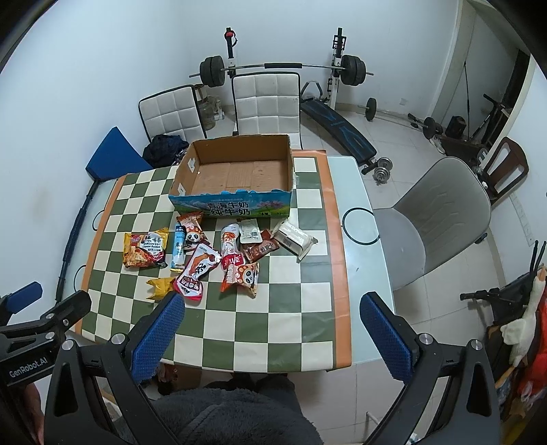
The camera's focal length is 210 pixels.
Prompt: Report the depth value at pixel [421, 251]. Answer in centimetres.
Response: Roughly 83.5 cm from the viewpoint.

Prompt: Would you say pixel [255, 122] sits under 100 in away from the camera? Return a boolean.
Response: true

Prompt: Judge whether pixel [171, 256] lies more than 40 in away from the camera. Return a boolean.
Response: false

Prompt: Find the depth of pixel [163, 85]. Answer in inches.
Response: Somewhere near 47.5 in.

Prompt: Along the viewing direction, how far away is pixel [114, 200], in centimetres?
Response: It's 69.5 cm away.

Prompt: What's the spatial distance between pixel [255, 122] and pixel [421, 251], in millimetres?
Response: approx 1212 mm

